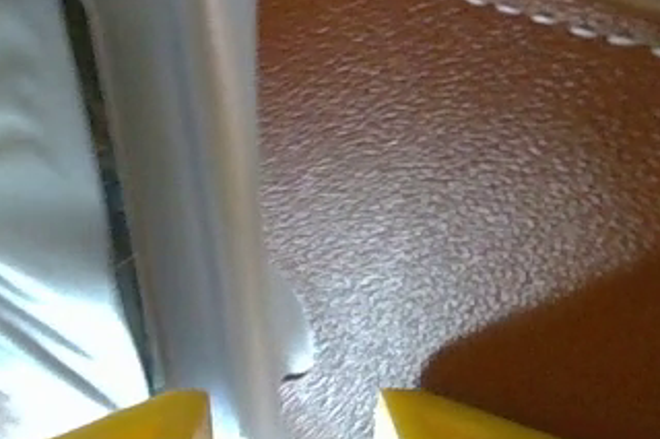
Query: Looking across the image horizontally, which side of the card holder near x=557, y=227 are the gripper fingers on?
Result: left
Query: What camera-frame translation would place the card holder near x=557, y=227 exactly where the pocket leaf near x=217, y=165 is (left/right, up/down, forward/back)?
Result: left 1.3 inches, then up 0.2 inches, then forward 1.0 inches
